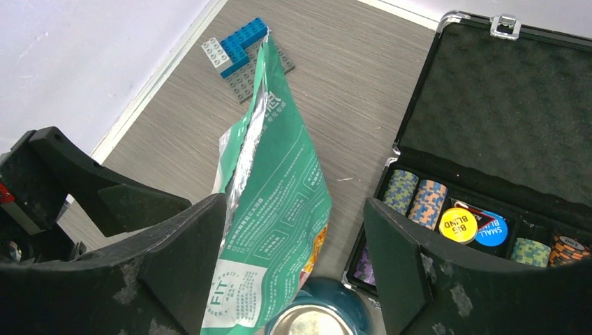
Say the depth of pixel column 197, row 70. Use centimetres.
Around 62.2 centimetres

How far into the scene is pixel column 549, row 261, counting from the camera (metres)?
Around 0.401 metres

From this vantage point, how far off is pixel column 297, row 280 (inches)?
Around 12.6 inches

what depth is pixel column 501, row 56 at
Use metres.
Around 0.326 metres

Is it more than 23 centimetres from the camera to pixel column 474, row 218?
Yes

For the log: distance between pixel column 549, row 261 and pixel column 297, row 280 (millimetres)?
Around 347 millimetres

